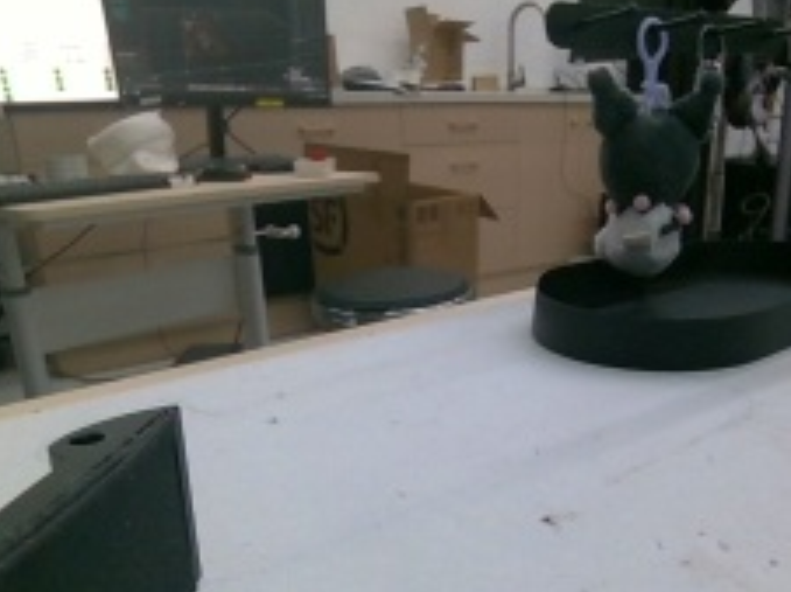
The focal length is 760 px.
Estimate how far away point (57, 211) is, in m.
1.272
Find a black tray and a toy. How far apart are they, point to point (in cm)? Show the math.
Black tray: pixel (663, 327), depth ≈ 40.7 cm
Toy: pixel (652, 131), depth ≈ 47.7 cm
Gap across the image ≈ 13.1 cm
Depth gap = 47.7 − 40.7 = 7.0 cm
Distance = √(gap across the image² + depth gap²) = √(13.1² + 7.0²) = 14.9 cm
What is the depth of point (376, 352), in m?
0.457
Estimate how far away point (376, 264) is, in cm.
244.1
